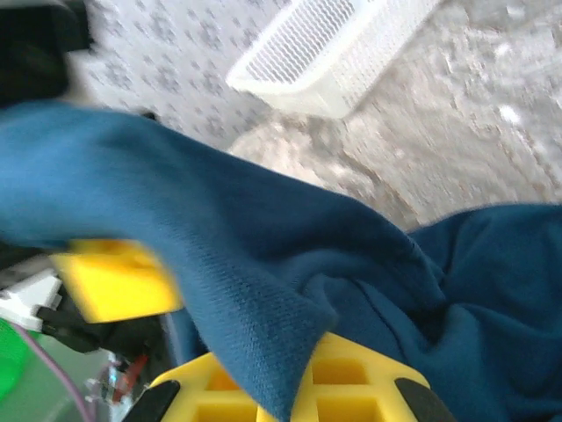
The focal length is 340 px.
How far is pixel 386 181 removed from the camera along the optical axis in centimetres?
39.2

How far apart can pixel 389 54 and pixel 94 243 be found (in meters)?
0.51

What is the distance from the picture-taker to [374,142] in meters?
0.44

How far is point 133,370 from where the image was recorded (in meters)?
0.45

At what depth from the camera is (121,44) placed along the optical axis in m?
0.59

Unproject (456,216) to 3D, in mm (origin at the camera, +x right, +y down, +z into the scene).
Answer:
(141, 4, 276)

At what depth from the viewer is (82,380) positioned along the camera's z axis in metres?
0.54

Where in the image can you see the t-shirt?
[263, 264]

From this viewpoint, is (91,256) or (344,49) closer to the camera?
(91,256)

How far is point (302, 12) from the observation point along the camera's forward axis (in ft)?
2.08

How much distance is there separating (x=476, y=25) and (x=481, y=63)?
0.09m

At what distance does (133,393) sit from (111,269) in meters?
0.41

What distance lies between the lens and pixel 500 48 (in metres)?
0.40

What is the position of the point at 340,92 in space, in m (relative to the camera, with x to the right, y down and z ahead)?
(0.078, -0.160, 0.462)

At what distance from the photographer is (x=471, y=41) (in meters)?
0.44

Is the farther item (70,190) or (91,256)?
(91,256)

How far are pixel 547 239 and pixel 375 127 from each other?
270mm

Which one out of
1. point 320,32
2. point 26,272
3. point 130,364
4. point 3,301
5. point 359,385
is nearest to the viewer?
point 359,385
